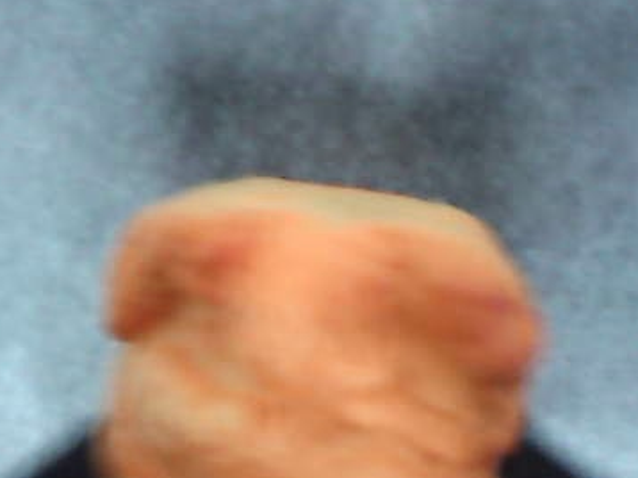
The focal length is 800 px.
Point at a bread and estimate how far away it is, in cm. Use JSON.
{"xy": [310, 427], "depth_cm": 8.2}
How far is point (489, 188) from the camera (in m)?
0.124
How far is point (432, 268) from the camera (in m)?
0.088
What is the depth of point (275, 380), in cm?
8.3
